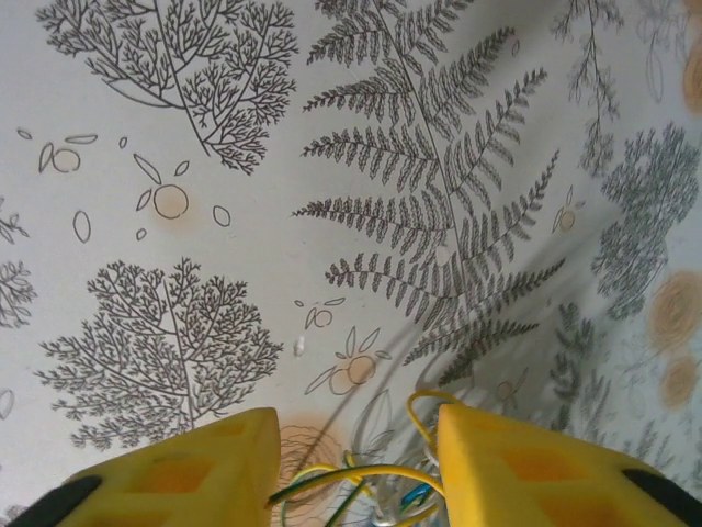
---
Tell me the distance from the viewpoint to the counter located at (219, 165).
roughly 118 mm
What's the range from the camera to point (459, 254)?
roughly 153 mm
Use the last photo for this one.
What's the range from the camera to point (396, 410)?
roughly 157 mm
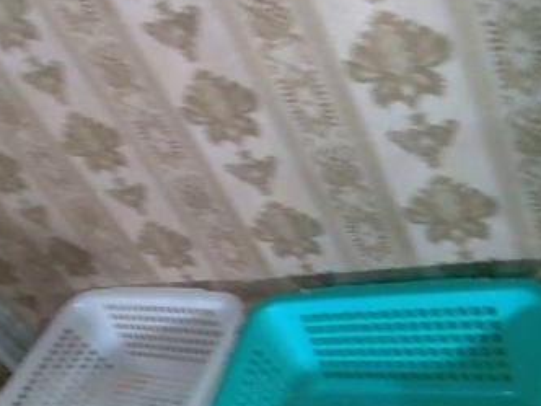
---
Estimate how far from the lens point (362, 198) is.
roughly 528 mm
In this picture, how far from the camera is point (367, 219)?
roughly 542 mm
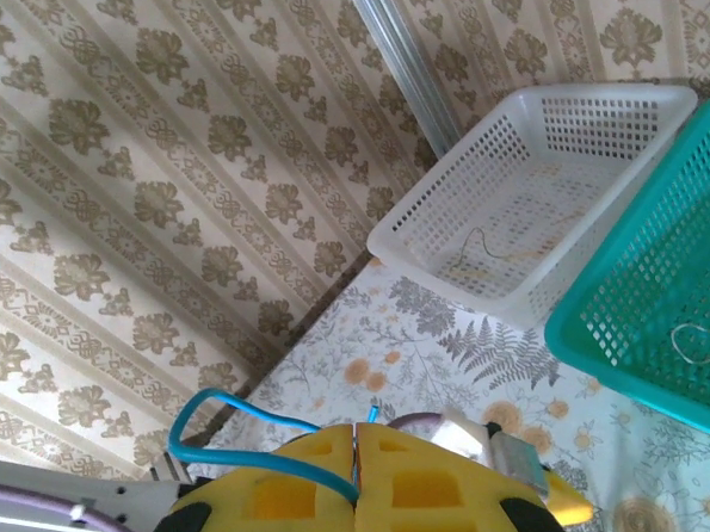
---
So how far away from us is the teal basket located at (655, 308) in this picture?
roughly 461 mm
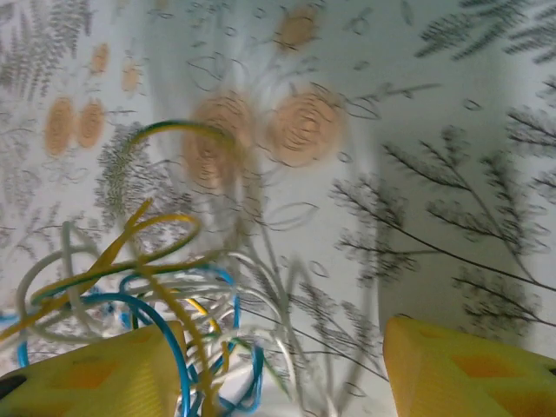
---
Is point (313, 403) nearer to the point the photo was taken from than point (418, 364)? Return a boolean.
false
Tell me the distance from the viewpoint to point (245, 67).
roughly 135 mm
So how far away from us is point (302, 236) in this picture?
roughly 114 mm
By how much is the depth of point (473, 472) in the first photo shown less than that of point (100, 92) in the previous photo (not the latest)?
513 mm
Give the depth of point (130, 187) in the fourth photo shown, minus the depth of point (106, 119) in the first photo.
65 mm
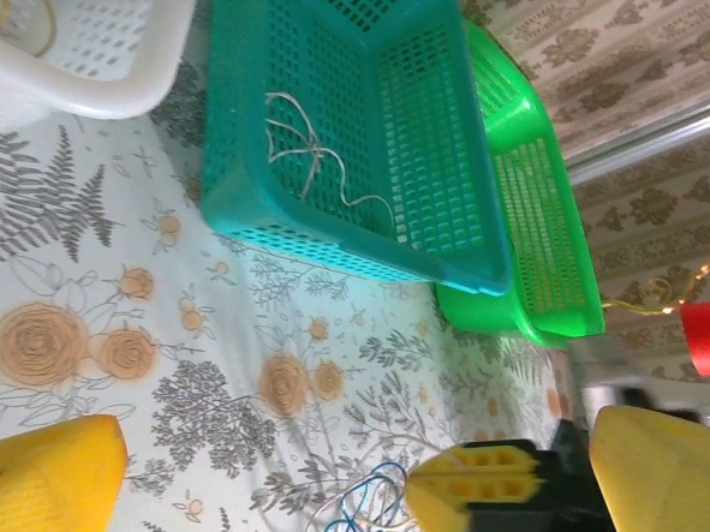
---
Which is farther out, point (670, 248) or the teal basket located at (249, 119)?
point (670, 248)
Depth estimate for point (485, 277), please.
roughly 347 mm
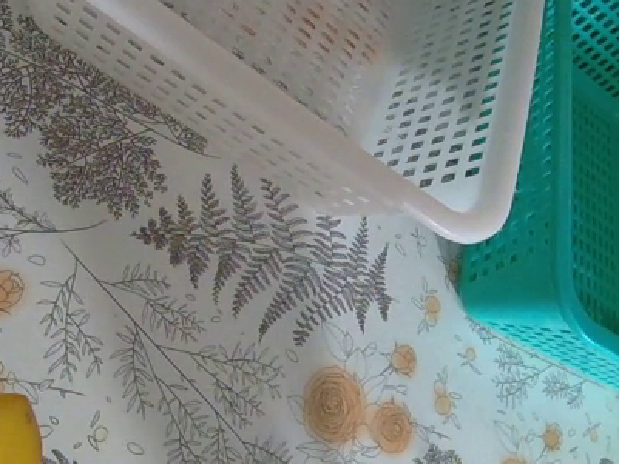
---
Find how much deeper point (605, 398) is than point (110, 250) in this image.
roughly 178 mm
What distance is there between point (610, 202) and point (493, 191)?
roughly 316 mm
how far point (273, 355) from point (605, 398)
roughly 293 mm
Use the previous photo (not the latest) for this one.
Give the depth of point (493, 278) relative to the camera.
roughly 377 mm
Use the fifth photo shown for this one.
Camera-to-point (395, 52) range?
roughly 505 mm
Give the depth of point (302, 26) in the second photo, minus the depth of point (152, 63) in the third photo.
-164 mm
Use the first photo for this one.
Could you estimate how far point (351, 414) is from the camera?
roughly 150 mm
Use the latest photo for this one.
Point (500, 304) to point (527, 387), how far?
roughly 93 mm
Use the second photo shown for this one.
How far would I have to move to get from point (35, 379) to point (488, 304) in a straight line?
roughly 481 mm
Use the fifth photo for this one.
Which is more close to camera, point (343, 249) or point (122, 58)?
point (122, 58)
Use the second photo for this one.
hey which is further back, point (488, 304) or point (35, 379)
point (35, 379)
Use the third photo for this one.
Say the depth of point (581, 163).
roughly 668 mm
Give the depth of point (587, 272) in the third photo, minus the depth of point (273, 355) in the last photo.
106 mm
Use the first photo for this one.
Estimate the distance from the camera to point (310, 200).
roughly 129 mm
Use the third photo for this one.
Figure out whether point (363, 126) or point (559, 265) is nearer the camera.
point (559, 265)
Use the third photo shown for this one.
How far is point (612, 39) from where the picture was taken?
roughly 552 mm
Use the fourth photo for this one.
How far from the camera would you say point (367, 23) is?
roughly 108 mm
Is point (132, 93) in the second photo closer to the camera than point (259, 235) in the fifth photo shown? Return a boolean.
false
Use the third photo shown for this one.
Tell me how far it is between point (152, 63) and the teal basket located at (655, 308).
roughly 659 mm
